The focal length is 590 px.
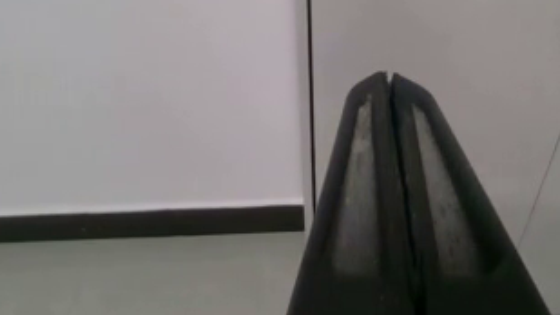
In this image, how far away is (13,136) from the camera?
93.1cm

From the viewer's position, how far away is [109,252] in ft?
3.55

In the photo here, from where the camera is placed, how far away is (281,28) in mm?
767

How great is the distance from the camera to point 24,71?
2.755 feet

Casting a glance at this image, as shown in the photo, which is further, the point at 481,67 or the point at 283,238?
the point at 283,238

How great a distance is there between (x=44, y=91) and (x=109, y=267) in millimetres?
346

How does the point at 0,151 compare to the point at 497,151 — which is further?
the point at 0,151

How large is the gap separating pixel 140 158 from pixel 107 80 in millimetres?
160

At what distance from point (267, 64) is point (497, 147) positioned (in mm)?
371

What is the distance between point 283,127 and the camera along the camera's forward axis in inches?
35.89

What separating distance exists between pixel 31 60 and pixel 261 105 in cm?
31.5

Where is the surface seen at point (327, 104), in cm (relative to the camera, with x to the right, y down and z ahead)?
(4.1, -4.6, 50.5)

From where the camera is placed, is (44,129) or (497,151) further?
(44,129)

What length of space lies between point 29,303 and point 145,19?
1.782ft

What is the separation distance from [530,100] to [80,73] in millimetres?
597

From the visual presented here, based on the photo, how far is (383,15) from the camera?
0.44 metres

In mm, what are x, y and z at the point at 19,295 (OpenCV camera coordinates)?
(-425, 226, 1044)

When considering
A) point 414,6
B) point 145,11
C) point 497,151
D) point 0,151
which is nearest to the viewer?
point 414,6

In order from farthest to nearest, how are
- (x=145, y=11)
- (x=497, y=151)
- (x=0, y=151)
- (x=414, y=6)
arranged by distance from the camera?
(x=0, y=151)
(x=145, y=11)
(x=497, y=151)
(x=414, y=6)

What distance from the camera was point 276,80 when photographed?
0.85 m

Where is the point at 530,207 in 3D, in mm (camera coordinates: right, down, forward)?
(275, 55, 634)

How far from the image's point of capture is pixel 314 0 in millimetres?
430

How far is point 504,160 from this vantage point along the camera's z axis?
57.2 cm
